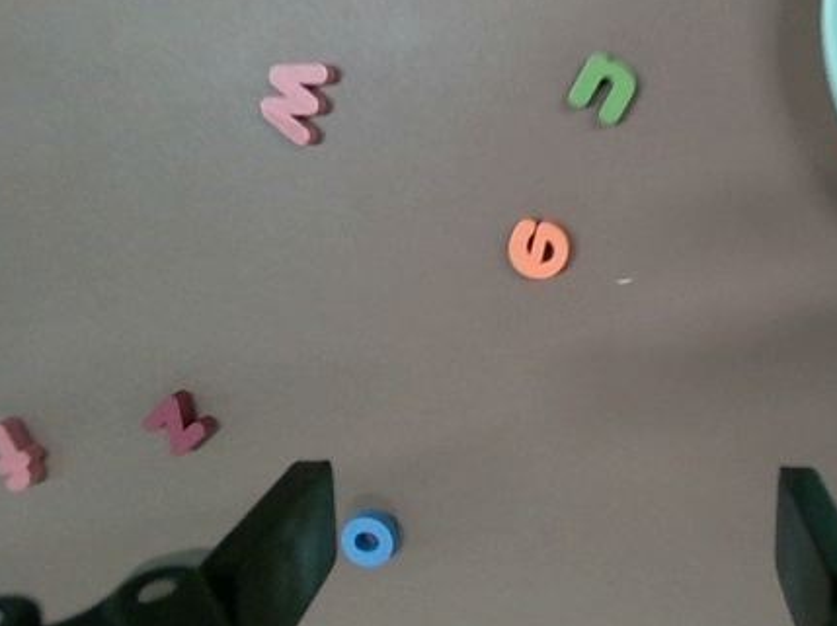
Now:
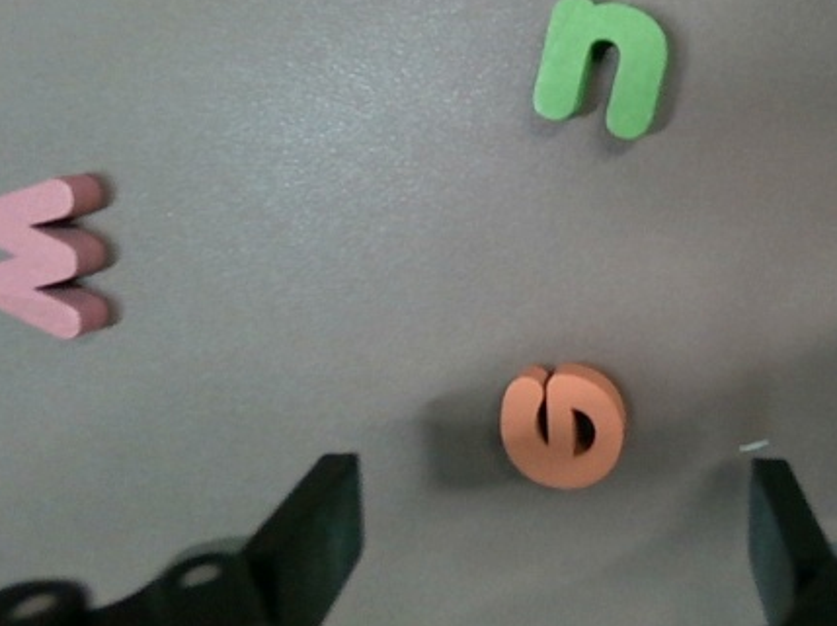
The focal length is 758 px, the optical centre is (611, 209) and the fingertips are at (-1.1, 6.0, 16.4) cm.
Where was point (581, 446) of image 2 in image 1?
[545, 258]
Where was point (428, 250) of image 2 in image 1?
[495, 148]
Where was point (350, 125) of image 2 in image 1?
[475, 79]
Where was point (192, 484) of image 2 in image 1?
[335, 235]
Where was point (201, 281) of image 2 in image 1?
[373, 134]
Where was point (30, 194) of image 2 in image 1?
[305, 67]
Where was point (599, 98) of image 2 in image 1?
[597, 102]
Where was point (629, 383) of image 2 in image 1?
[575, 235]
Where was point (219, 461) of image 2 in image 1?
[354, 226]
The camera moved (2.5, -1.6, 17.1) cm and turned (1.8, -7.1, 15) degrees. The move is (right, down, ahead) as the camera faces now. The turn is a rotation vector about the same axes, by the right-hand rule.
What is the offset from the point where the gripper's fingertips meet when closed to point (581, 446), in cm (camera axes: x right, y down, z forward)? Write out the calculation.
In image 1: (545, 258)
Lens distortion: small
Without the rotation = (545, 258) rotated by (-1.8, 7.1, -15) degrees = (656, 285)
Shift in y = 285 - 446 = -161 px
Pixels from centre = 285 - 209 = 76 px
Depth = (focal length * move down - pixels from centre * move ahead) / shift = (758 * (-1.6) - 76 * 17.1) / (-161) = (-1212.8 - 1299.6) / (-161) = -2512.4 / (-161) = 15.6 cm
Right of the camera = (x - centre x) * depth / focal length = (581 - 611) * 15.6 / 758 = -0.6 cm
Down from the camera = (y - centre y) * depth / focal length = (446 - 209) * 15.6 / 758 = 4.9 cm
From the fingertips = (right, down, depth) - fingertips = (-0.6, 4.9, 15.6) - (-1.1, 6.0, 16.4) = (0.5, -1.1, -0.8) cm
If I closed now, would that point be between the fingertips? maybe
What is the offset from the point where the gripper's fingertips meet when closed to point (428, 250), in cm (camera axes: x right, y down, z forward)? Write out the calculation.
In image 1: (495, 148)
Lens distortion: small
Without the rotation = (495, 148) rotated by (-1.8, 7.1, -15) degrees = (580, 192)
Shift in x = 580 - 428 = 152 px
Pixels from centre = 580 - 611 = -31 px
Depth = (focal length * move right - pixels from centre * move ahead) / shift = (758 * 2.5 - (-31) * 17.1) / 152 = (1895 - (-530.1)) / 152 = 2425.1 / 152 = 16.0 cm
Right of the camera = (x - centre x) * depth / focal length = (428 - 611) * 16.0 / 758 = -3.9 cm
Down from the camera = (y - centre y) * depth / focal length = (250 - 209) * 16.0 / 758 = 0.9 cm
From the fingertips = (right, down, depth) - fingertips = (-3.9, 0.9, 16.0) - (-1.1, 6.0, 16.4) = (-2.8, -5.1, -0.4) cm
If I closed now, would that point be between the fingertips? no
